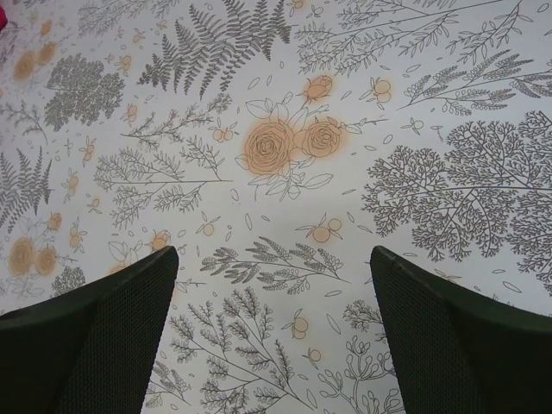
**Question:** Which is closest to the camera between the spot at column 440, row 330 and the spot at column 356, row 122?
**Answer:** the spot at column 440, row 330

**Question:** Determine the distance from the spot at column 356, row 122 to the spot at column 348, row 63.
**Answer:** 46 mm

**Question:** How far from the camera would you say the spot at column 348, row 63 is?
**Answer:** 238 mm

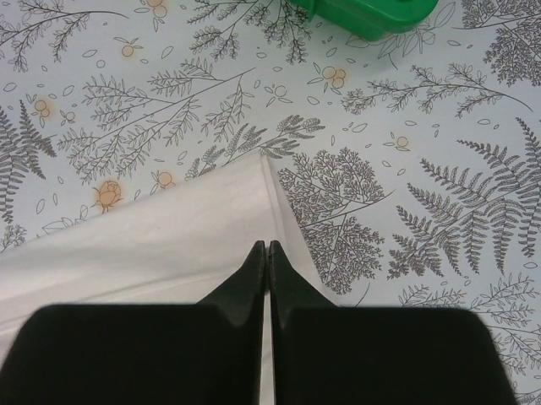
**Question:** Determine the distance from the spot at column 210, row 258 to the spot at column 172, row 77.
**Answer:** 135 mm

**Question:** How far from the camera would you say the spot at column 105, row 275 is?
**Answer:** 243 mm

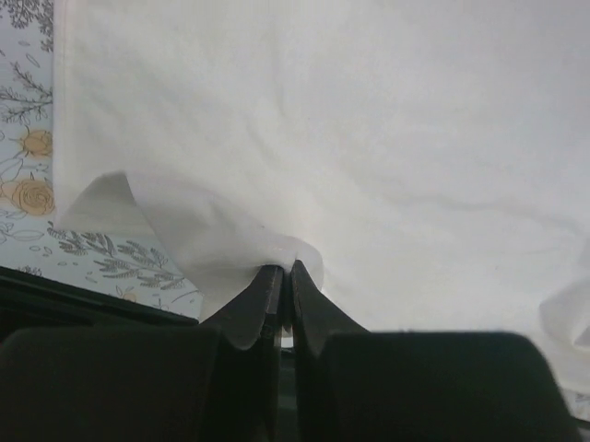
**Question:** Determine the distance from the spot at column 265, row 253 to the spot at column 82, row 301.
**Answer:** 224 mm

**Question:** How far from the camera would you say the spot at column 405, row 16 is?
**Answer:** 261 mm

